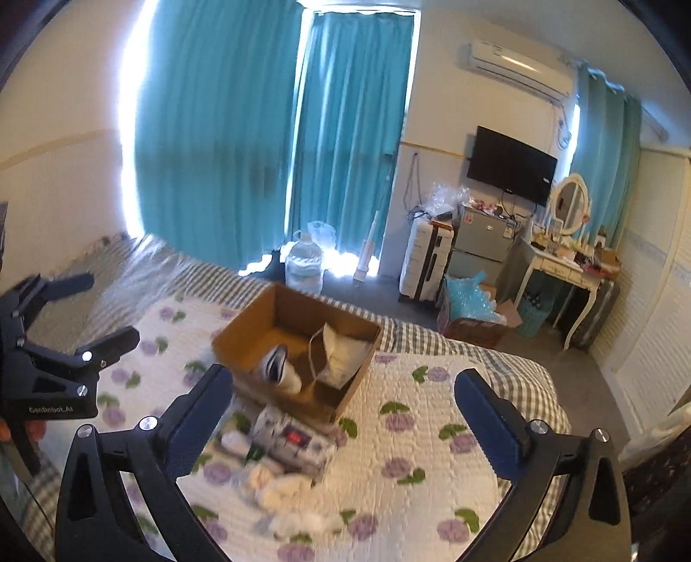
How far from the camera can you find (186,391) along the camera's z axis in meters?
0.40

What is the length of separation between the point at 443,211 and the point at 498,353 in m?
1.34

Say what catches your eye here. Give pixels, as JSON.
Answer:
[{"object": "water jug", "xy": [305, 264]}]

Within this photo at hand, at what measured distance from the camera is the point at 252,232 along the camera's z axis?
1930mm

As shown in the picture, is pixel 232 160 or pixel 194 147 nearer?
pixel 194 147

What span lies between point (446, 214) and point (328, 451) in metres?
1.71

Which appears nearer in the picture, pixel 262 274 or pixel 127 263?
pixel 127 263

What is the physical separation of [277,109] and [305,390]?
204.5 cm

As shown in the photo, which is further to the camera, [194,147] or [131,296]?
[194,147]

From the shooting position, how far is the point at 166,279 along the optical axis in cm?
64.3

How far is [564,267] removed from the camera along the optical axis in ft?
4.72

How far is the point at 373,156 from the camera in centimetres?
201.3

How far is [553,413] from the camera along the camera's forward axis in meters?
0.34

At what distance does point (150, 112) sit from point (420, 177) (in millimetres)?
1886

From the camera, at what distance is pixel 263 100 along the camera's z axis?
146.9 cm

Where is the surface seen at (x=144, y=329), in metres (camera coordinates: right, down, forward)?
(-0.450, 0.088, 0.471)

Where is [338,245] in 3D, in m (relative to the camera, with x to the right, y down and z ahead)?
(-0.050, -0.404, 2.393)

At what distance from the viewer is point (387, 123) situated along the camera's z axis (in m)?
1.86
